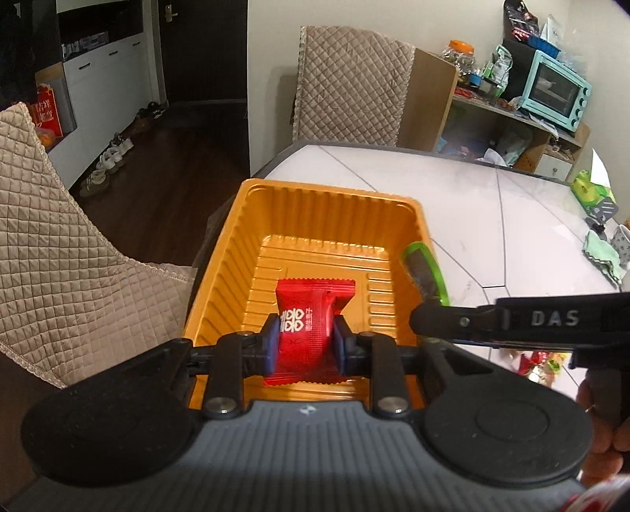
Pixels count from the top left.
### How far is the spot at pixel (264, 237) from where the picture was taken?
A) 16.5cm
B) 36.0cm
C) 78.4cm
B) 36.0cm

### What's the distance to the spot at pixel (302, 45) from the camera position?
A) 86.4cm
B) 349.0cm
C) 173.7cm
A) 86.4cm

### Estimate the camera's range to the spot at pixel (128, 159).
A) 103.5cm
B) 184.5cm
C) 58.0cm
B) 184.5cm

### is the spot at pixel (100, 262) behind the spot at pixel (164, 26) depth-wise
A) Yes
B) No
B) No

